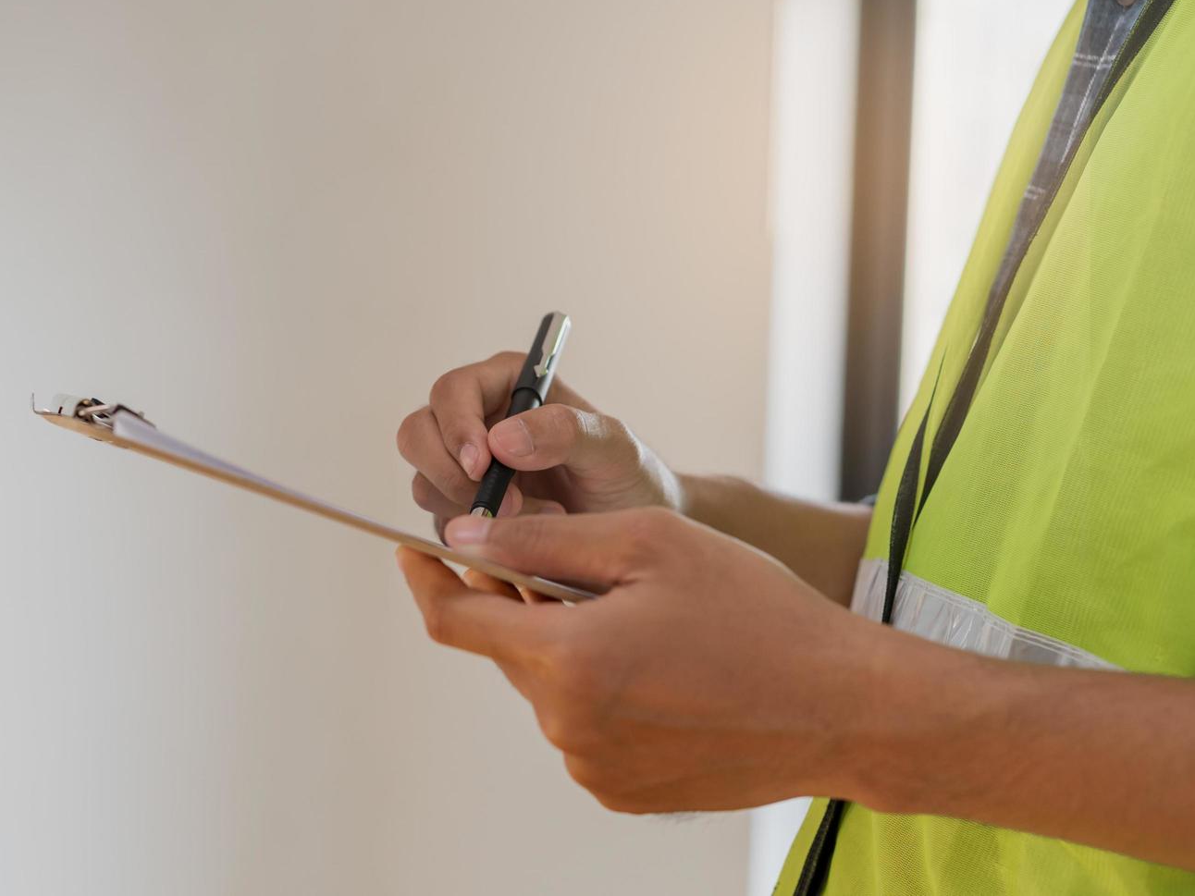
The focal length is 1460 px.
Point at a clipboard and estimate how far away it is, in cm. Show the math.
Pixel: (217, 468)
Opposite edges: (33, 398), (593, 598)
Apparent span = √((593 - 33)² + (598 - 398)²) = 595 px
True span ≈ 21.5 cm
Distance from the camera = focal length · true span / apparent span = 1460 · 21.5 / 595 = 52.8 cm
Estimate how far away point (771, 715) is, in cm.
52.4
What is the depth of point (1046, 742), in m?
0.519
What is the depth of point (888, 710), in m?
0.523
